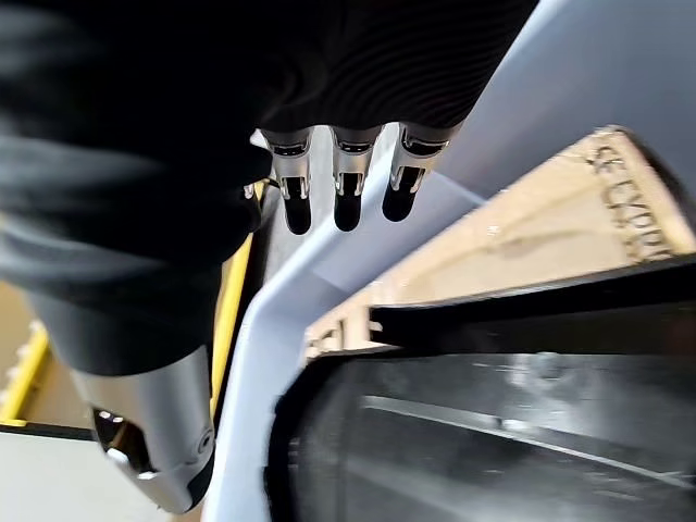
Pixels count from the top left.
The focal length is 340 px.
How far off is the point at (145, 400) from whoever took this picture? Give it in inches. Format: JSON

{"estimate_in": 2.9}

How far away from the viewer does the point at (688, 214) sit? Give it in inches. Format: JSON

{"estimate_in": 5.1}

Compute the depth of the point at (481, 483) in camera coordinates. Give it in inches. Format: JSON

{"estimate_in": 6.0}

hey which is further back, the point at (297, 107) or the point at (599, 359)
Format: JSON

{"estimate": "point at (599, 359)"}

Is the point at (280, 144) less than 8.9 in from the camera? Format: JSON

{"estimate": true}

